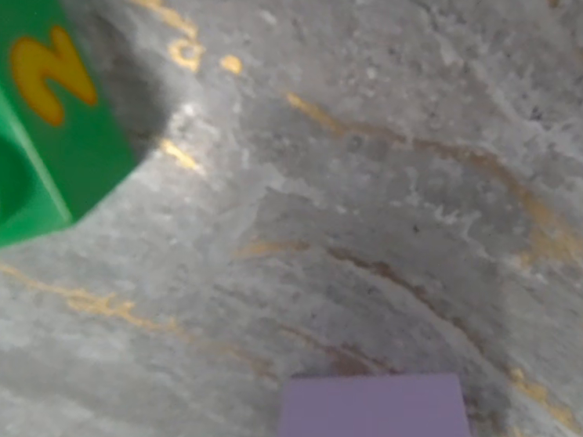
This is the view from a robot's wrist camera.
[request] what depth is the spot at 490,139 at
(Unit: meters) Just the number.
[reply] 0.078
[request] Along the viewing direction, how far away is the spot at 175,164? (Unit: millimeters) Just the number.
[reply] 87
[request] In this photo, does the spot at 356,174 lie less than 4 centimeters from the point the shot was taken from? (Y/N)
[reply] N.
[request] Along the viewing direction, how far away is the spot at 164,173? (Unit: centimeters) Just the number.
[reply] 8.7
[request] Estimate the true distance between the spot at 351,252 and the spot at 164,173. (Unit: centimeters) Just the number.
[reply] 3.1
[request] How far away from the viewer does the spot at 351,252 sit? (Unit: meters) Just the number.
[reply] 0.089
